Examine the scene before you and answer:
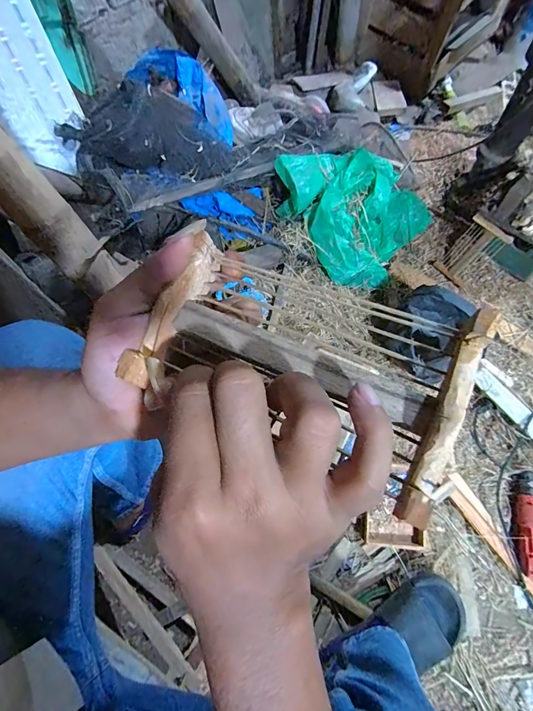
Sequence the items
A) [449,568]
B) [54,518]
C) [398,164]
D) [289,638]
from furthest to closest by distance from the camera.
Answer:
1. [398,164]
2. [449,568]
3. [54,518]
4. [289,638]

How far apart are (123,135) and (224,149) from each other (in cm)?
25.5

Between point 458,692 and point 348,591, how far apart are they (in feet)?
0.790

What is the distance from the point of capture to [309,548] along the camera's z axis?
0.502 feet

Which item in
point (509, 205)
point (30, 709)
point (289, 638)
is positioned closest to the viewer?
point (289, 638)

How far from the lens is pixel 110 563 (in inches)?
26.57

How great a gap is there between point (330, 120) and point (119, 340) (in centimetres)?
117.7

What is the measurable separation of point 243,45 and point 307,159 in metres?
0.637

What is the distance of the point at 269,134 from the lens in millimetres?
1080

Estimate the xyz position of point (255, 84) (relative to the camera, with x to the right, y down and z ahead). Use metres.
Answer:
(-0.039, -0.946, 1.225)

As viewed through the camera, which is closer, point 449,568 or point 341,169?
point 449,568

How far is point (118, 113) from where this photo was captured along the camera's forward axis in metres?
0.743

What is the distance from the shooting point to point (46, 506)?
0.381 metres

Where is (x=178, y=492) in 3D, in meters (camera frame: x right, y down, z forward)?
(-0.033, 0.052, 0.133)

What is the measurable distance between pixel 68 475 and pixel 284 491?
1.171ft

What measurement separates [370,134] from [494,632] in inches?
52.14

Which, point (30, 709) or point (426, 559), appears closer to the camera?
point (30, 709)

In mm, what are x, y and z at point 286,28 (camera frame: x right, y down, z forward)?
(73, -1189, 1275)

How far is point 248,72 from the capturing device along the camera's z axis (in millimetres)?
1180

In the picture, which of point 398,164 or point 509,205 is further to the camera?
point 398,164

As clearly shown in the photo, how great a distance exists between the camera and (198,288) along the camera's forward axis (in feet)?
0.697

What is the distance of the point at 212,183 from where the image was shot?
786mm

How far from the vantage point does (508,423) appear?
2.621 ft
